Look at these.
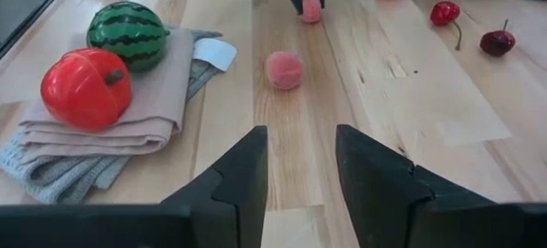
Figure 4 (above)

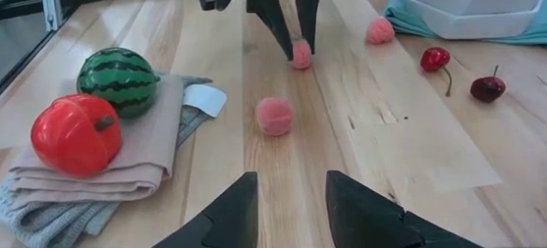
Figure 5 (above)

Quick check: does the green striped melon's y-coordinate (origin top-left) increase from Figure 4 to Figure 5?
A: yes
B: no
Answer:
A
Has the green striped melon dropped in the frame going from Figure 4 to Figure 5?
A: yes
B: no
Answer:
A
